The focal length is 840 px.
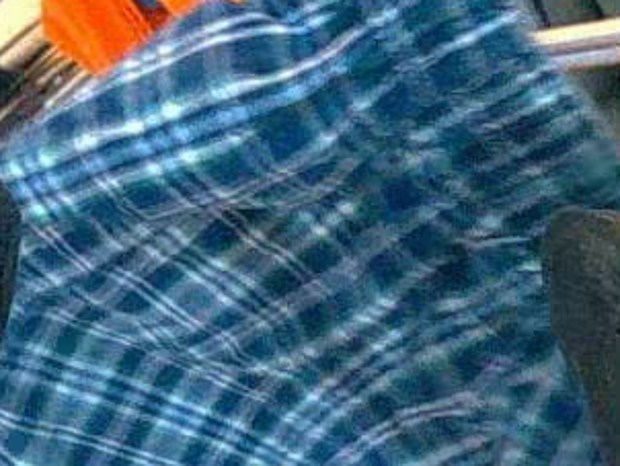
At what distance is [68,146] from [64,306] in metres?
0.03

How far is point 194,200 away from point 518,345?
2.25 inches

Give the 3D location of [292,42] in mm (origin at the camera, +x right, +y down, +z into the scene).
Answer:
(-3, -28, 121)

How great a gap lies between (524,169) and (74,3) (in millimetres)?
564

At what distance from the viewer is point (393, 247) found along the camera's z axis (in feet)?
0.46

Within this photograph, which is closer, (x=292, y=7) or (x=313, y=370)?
(x=292, y=7)

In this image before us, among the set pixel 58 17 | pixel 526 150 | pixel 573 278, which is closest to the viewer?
pixel 573 278

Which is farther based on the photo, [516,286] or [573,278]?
[516,286]

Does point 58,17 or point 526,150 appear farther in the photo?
point 58,17

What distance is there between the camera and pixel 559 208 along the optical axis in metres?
0.13

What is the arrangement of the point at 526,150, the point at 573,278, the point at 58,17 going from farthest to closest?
the point at 58,17
the point at 526,150
the point at 573,278

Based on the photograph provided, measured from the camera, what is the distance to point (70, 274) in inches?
5.43

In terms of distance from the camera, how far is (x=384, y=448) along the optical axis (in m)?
0.16

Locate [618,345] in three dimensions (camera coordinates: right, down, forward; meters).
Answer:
(0.031, 0.011, 0.089)

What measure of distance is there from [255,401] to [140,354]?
0.02 meters

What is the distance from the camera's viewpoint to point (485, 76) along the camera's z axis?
0.392 ft

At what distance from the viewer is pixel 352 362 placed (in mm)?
153

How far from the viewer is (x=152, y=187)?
12.7cm

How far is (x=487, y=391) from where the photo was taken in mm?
146

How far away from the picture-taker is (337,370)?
154 millimetres

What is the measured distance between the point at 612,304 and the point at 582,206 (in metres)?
0.04

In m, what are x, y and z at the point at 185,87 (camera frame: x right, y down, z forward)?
(-0.018, -0.022, 0.122)
